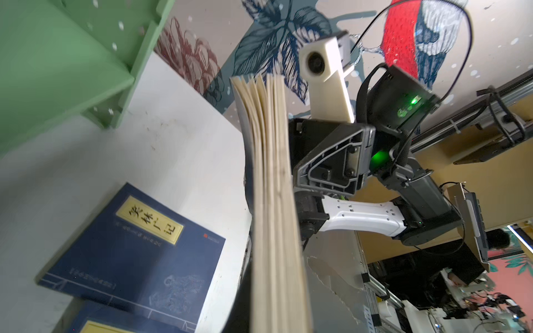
The real-world length of the large cartoon book at (139, 262) comes to approximately 18.5 centimetres.
In this image, the depth of the large cartoon book at (139, 262) is roughly 25.3 centimetres.
